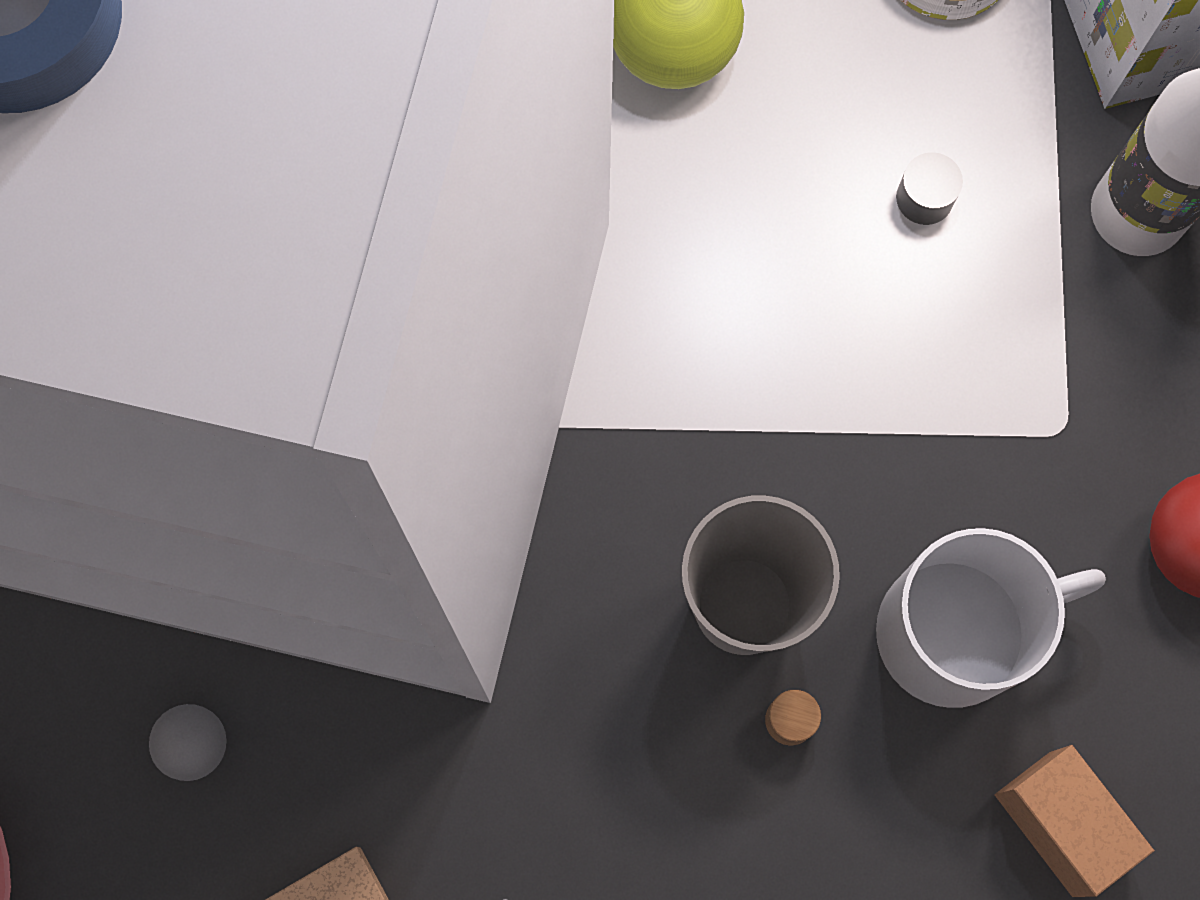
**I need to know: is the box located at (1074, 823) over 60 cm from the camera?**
Yes.

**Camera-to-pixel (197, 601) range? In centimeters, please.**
107.5 cm.

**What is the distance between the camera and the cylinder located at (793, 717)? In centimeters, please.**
104.8 cm.

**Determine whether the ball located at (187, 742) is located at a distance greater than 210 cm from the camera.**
No.

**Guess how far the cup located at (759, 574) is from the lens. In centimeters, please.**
109.3 cm.

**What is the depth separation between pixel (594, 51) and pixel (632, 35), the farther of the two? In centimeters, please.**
28.4 cm.

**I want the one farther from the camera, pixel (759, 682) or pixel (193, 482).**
Pixel (759, 682).

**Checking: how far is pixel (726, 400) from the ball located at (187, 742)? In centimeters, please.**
37.1 cm.

